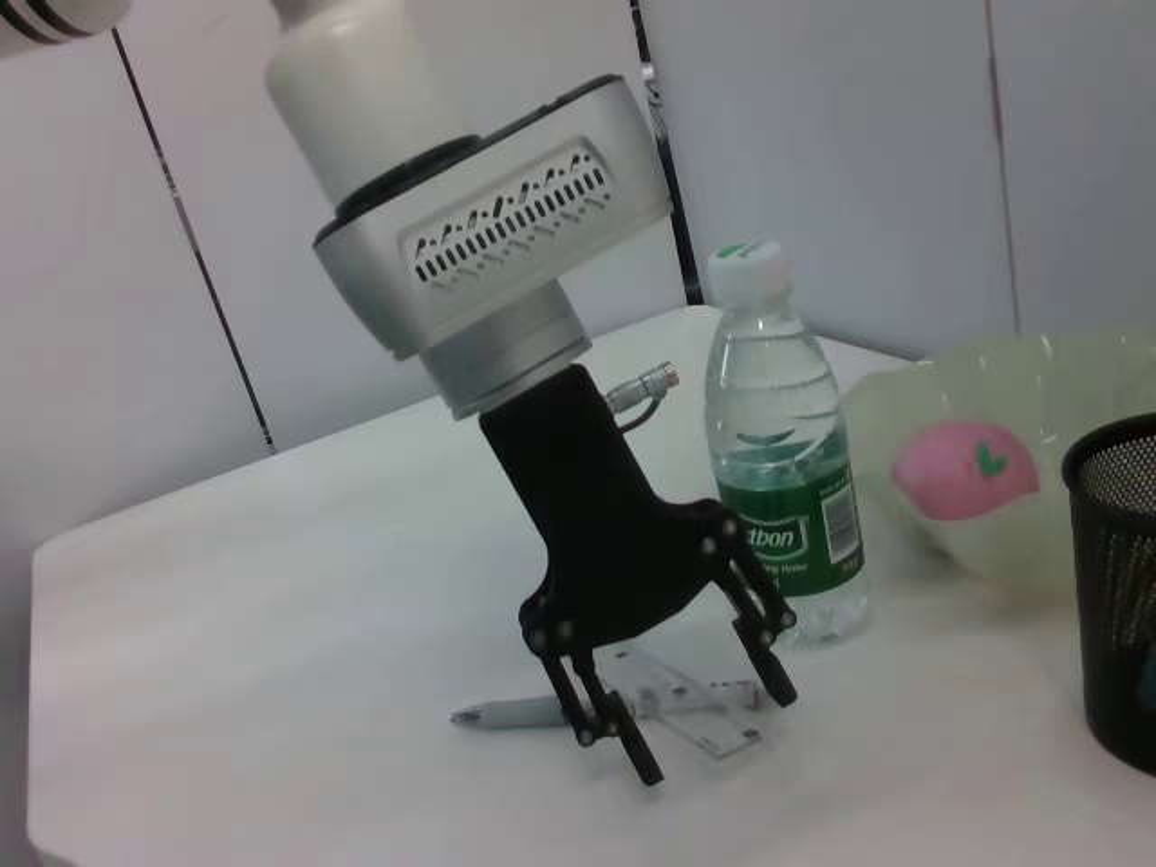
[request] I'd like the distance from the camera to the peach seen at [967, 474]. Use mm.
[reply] About 508 millimetres.
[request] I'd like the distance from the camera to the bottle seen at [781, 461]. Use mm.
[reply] About 456 millimetres.
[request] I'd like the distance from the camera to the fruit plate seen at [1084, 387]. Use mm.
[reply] About 602 millimetres.
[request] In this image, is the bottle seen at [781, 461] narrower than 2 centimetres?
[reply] No.
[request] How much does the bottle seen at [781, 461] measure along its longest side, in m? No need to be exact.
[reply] Estimated 0.18 metres.
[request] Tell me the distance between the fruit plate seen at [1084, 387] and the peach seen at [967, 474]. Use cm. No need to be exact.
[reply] approx 14 centimetres
